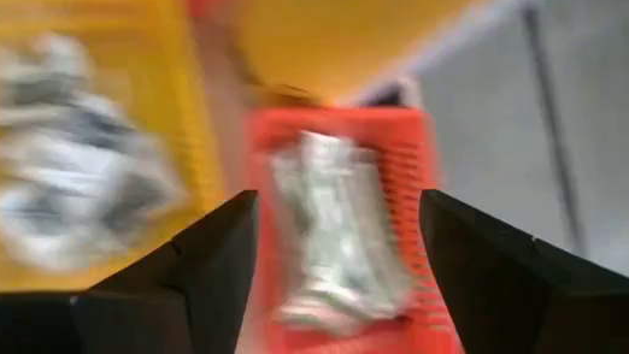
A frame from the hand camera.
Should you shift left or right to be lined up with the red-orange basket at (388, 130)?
The red-orange basket at (388, 130)? right.
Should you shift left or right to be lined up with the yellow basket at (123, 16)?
The yellow basket at (123, 16)? left.
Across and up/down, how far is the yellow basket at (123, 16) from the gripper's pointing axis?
To line the gripper up with the yellow basket at (123, 16) in its own frame, it should move 11.0 centimeters to the left and 4.3 centimeters up.
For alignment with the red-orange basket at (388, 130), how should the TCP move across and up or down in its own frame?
It's 4.1 centimeters to the right and 3.0 centimeters down in the gripper's frame.
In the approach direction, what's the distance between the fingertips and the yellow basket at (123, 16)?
Around 12.2 centimeters to go.
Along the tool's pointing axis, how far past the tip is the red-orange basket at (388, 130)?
Around 14.4 centimeters to go.
